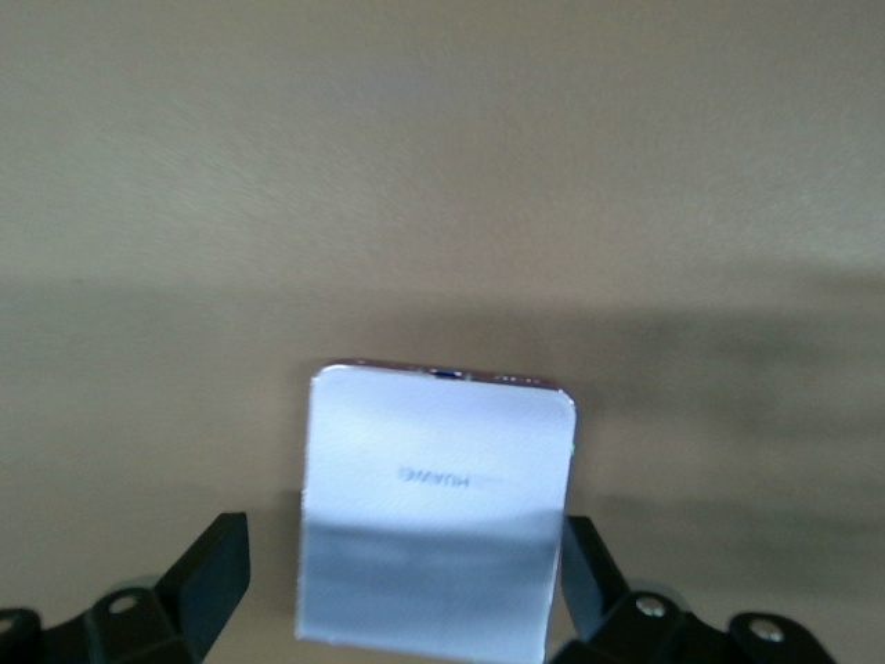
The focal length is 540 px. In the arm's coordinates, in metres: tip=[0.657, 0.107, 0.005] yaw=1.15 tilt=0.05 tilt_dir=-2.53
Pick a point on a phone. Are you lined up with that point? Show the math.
Phone: pixel (436, 505)
Going straight down, the gripper lands at: (410, 528)
Error right in the image ~ 0.009 m
Error up in the image ~ 0.010 m
Image right, in the arm's axes = (cos(yaw), sin(yaw)) = (cos(1.15), sin(1.15)) = (0.408, 0.913)
Image up, in the arm's axes = (-sin(yaw), cos(yaw)) = (-0.913, 0.408)
Move = error right * image right + error up * image up = 0.009 * (0.408, 0.913) + 0.010 * (-0.913, 0.408) = (-0.005, 0.012) m
Target = tip + move = (0.657, 0.107) + (-0.005, 0.012) = (0.652, 0.119) m
Length of the move = sqrt((-0.005)**2 + 0.012**2) = 0.013 m
Lined up (within 0.02 m)? 0.013 < 0.02, so yes
